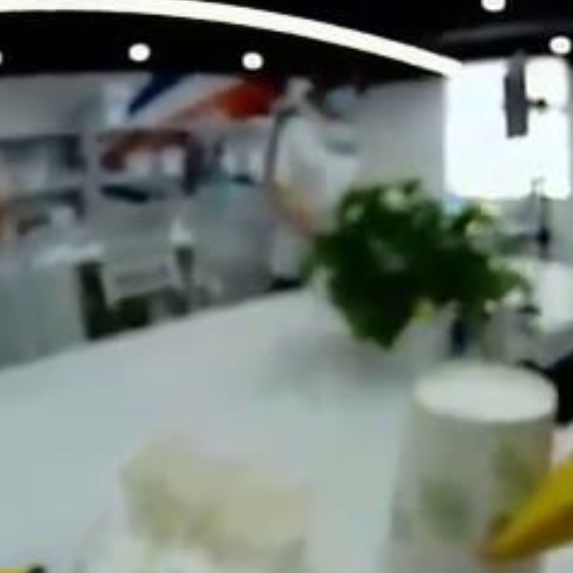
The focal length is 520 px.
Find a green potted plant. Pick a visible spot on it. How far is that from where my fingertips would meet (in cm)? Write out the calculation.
Where the fingertips would meet: at (290, 549), depth ≈ 12.4 cm
Green potted plant: at (402, 262), depth ≈ 74.4 cm
Forward = object depth − fingertip depth = 74.4 − 12.4 = 62.0 cm
Right of the fingertips ≈ 15.3 cm
Down from the fingertips ≈ -18.0 cm
Straight-line distance = √(forward² + right² + down²) = √(62.0² + 15.3² + (-18.0)²) = 66.3 cm
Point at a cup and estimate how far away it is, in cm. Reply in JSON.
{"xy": [482, 419], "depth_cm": 15.9}
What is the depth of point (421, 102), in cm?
585.3
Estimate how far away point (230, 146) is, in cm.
548.6
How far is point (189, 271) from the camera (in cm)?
307.5
